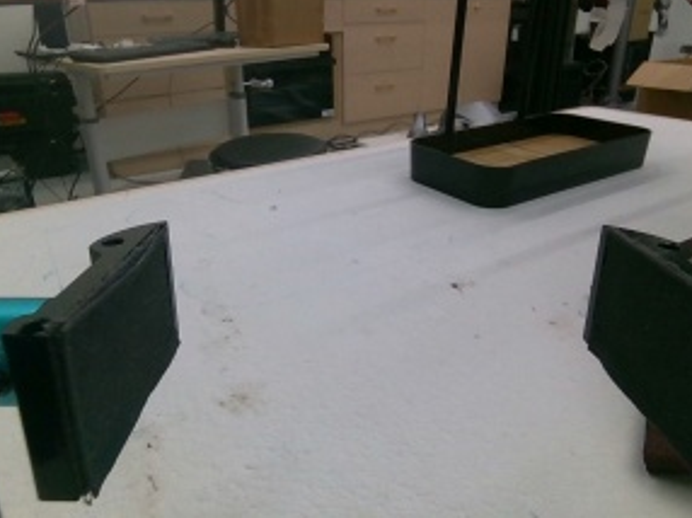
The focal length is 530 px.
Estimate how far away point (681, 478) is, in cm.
16.0
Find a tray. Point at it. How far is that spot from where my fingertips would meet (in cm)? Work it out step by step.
Where the fingertips would meet: pixel (374, 262), depth ≈ 11.4 cm
Tray: pixel (509, 175), depth ≈ 35.5 cm
Forward = object depth - fingertip depth = 35.5 - 11.4 = 24.1 cm
Right of the fingertips ≈ 11.2 cm
Down from the fingertips ≈ -4.3 cm
Total distance = sqrt(forward^2 + right^2 + down^2) = sqrt(24.1^2 + 11.2^2 + (-4.3)^2) = 26.9 cm
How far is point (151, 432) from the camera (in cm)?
18.2
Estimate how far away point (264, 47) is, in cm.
162.8
